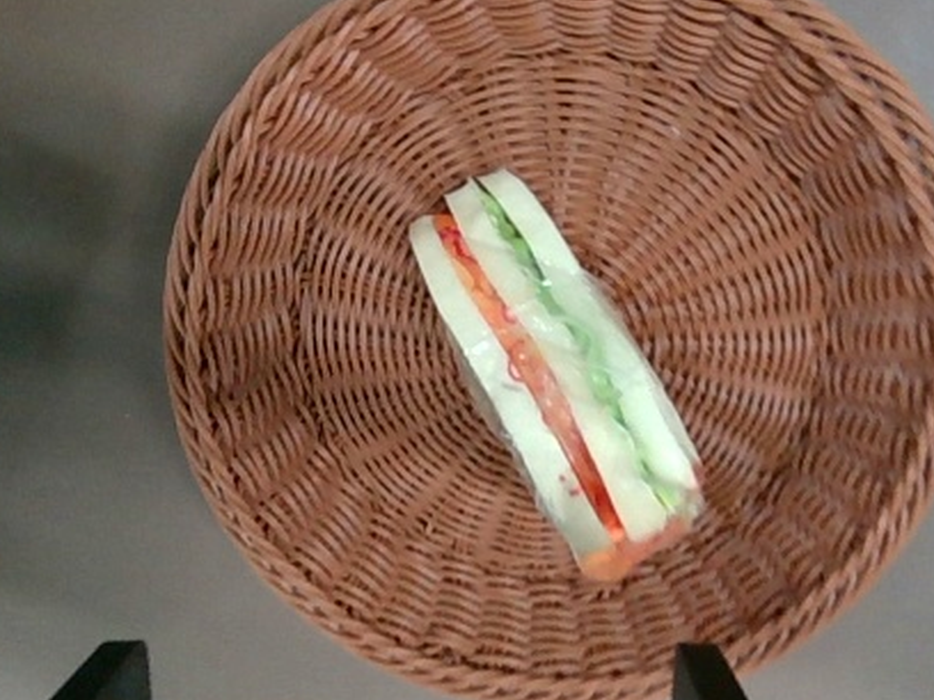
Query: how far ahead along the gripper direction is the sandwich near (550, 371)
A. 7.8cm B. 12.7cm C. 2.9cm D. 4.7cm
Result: B. 12.7cm
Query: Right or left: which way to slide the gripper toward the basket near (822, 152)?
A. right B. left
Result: A. right
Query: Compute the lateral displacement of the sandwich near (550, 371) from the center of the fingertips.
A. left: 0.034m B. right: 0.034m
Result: B. right: 0.034m
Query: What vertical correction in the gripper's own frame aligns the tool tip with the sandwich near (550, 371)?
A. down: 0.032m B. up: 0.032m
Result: B. up: 0.032m
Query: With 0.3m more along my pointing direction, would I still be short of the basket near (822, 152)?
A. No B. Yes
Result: A. No
